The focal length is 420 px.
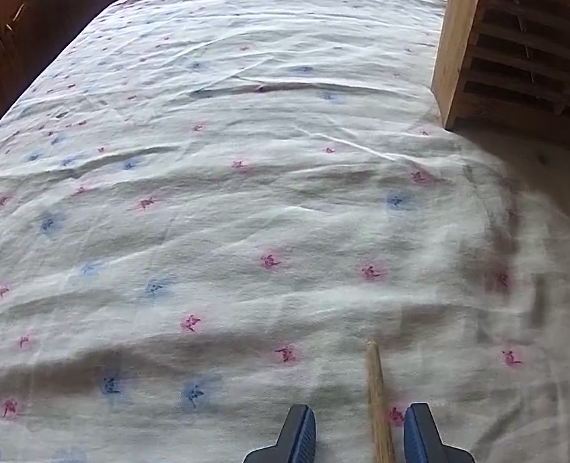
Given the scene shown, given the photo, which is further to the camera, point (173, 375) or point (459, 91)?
point (459, 91)

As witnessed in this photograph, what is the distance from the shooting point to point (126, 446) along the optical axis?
0.375 feet

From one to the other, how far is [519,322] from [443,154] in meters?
0.10

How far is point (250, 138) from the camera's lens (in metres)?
0.22

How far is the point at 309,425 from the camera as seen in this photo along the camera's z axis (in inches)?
4.21

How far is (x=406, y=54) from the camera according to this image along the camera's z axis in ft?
1.00

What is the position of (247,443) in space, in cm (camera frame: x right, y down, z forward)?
(-1.3, 6.3, 11.5)

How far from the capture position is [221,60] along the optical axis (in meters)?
0.29

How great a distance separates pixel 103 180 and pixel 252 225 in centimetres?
8.9

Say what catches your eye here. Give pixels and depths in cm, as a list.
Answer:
- flowered tablecloth (173, 219): 17.9 cm

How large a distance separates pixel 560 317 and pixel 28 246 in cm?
24.2

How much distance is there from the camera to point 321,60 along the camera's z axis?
288 mm

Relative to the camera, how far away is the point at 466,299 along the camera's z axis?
14.9 centimetres

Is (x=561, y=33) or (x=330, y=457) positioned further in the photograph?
(x=561, y=33)

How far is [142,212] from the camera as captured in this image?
184mm

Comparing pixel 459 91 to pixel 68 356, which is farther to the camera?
pixel 459 91

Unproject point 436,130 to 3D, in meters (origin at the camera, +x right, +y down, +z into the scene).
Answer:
(0.086, -0.062, 0.229)

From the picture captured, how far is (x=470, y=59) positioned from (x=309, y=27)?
7.08 inches
